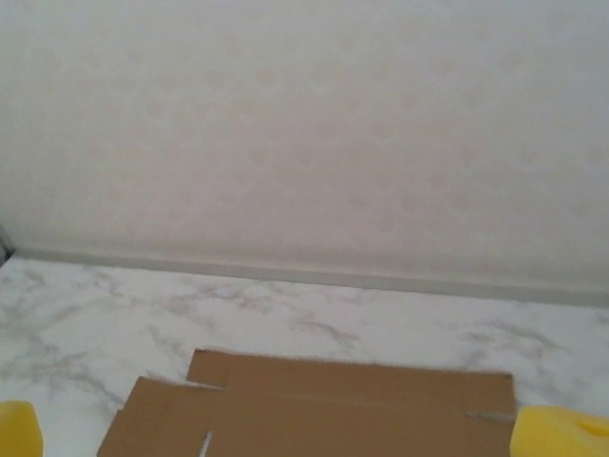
Need depth of point (59, 300) from the camera. (in inches) -> 29.3in
I need the actual distance from point (391, 380) to point (315, 283), not the on-screen one. (in inches) -> 7.7in
How far from point (550, 314) is point (554, 429) in inches? -> 23.3in
